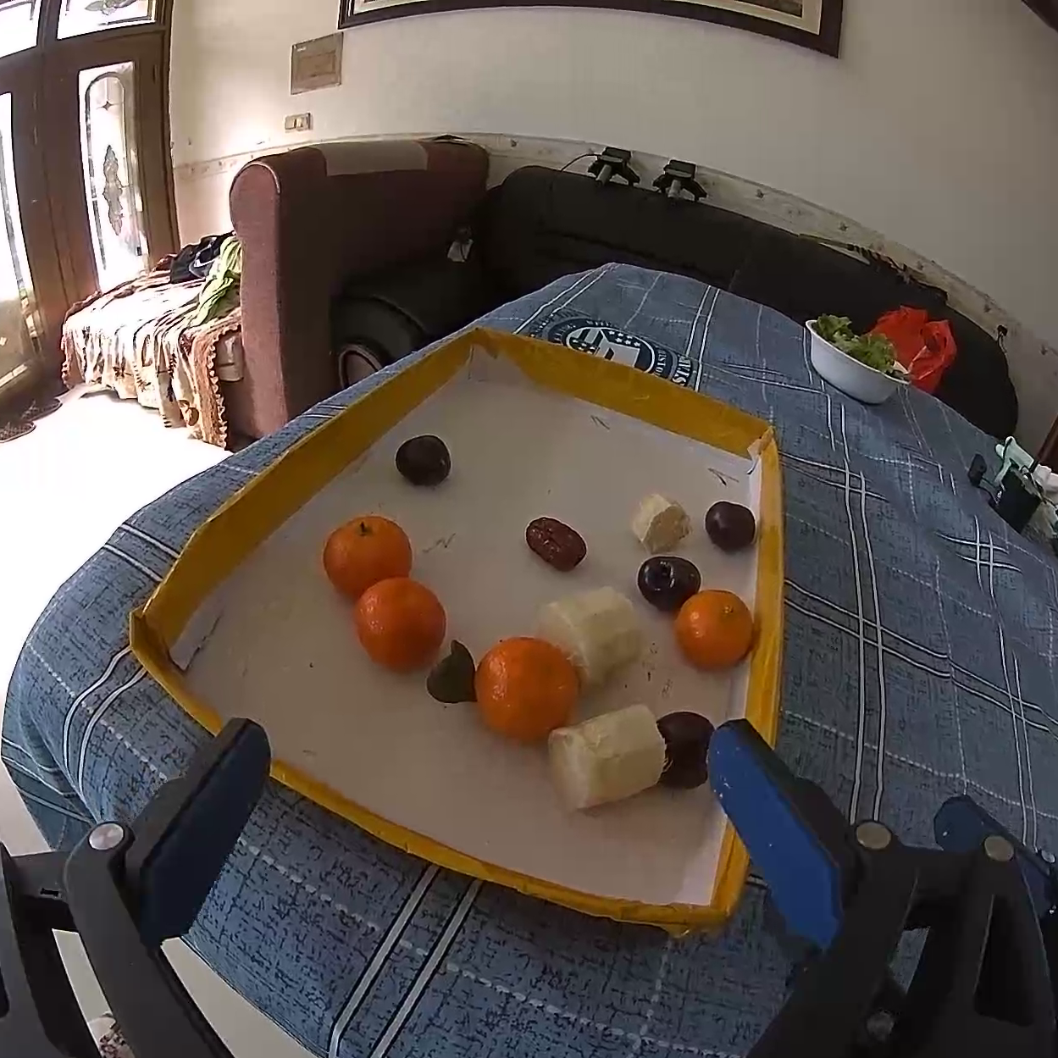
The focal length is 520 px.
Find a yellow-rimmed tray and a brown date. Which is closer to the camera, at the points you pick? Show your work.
Yellow-rimmed tray: pixel (245, 628), depth ≈ 20.5 cm
Brown date: pixel (551, 537), depth ≈ 24.5 cm
Compare the depths: 20.5 < 24.5
Closer: yellow-rimmed tray
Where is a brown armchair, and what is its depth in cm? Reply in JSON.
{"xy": [320, 216], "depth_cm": 104.5}
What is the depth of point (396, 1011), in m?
0.114
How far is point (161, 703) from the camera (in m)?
0.172
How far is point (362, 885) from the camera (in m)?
0.138
